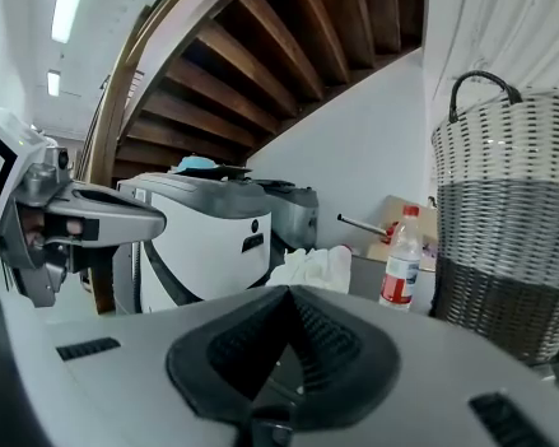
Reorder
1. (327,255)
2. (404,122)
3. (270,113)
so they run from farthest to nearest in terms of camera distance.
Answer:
(270,113) → (404,122) → (327,255)

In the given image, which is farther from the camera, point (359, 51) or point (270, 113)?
point (270, 113)

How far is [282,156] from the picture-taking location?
1.807 m

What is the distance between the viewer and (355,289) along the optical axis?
0.466m

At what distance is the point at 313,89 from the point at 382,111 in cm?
63.2

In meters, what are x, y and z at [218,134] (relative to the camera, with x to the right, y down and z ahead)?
(-0.531, -0.743, 1.470)

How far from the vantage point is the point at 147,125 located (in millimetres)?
1126

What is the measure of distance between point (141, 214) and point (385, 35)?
190.2 cm

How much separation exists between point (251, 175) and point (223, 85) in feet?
3.249

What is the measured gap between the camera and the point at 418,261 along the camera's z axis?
0.315 metres

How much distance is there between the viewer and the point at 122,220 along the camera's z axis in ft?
0.401

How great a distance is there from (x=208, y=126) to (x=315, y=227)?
3.849ft

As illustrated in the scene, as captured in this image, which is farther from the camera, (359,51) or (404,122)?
(404,122)

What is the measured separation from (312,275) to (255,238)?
15.78 inches

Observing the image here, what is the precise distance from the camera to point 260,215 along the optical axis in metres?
0.788

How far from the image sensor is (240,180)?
727mm

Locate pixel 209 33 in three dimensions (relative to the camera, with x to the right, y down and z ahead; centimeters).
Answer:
(-38.1, -94.2, 65.6)

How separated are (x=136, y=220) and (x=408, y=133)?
1812 mm

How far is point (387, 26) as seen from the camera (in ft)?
2.700

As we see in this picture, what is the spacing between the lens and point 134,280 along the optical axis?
2.138ft

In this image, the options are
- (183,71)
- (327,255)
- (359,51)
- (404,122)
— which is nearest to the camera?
(327,255)

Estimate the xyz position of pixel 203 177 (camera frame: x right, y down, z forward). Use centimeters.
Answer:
(-29.7, -17.0, 69.5)

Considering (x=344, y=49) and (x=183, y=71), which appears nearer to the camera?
(x=183, y=71)
